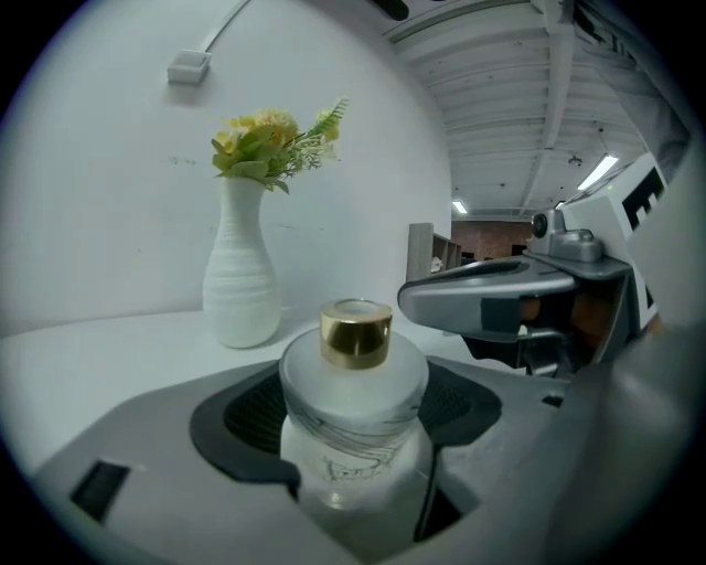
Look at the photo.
Find which of the point at (395, 167) and the point at (216, 323) lies farther from the camera.
the point at (395, 167)
Quick one: the vase at (241, 286) or the point at (499, 196), which is farther out from the camera?
the point at (499, 196)
is the point at (296, 206) closer than 600mm to the camera
(yes/no)
yes
Pick the nearer of the point at (335, 222) and the point at (474, 237).
the point at (335, 222)
Checking: how far is the vase at (241, 286) from the point at (499, 196)?
approx. 4526mm
What distance is the point at (264, 221) from the camera at?
approx. 320mm
Please estimate how far the point at (335, 222) lies from the point at (216, 323).
approx. 391mm
